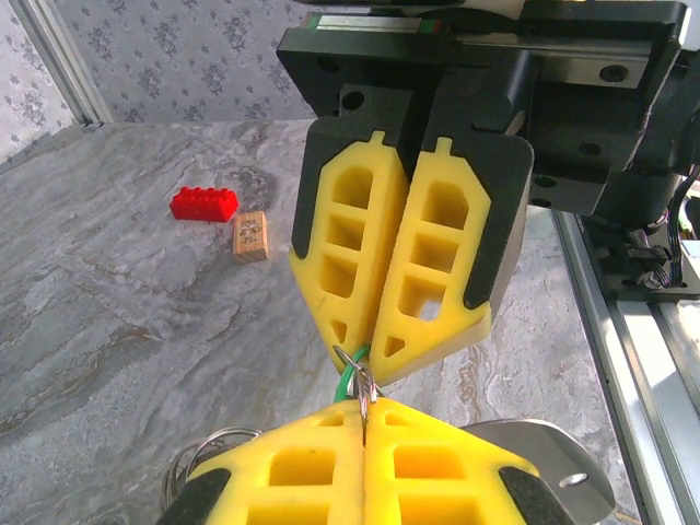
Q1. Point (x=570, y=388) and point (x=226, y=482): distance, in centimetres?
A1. 27.5 cm or so.

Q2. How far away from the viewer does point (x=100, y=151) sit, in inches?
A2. It's roughly 23.9 in from the lens.

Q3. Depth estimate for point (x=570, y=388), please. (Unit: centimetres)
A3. 27.9 cm or so.

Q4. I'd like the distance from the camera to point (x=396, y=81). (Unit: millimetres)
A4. The depth is 114 mm.

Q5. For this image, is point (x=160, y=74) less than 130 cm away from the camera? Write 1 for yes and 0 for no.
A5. 1

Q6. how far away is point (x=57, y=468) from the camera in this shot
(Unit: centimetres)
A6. 27.1 cm from the camera.

